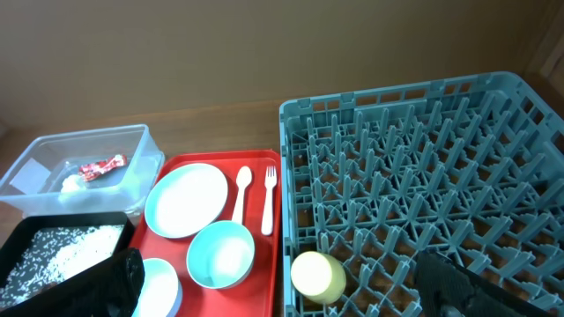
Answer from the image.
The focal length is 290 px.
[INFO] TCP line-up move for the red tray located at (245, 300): 58 mm left / 340 mm down.
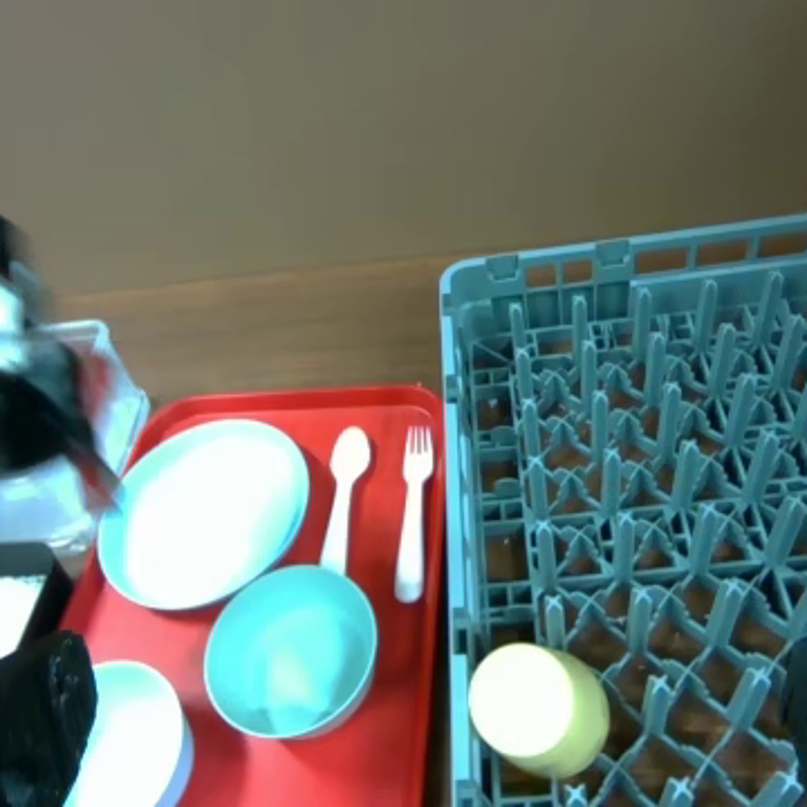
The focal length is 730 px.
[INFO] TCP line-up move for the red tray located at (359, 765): 53 mm left / 341 mm down.
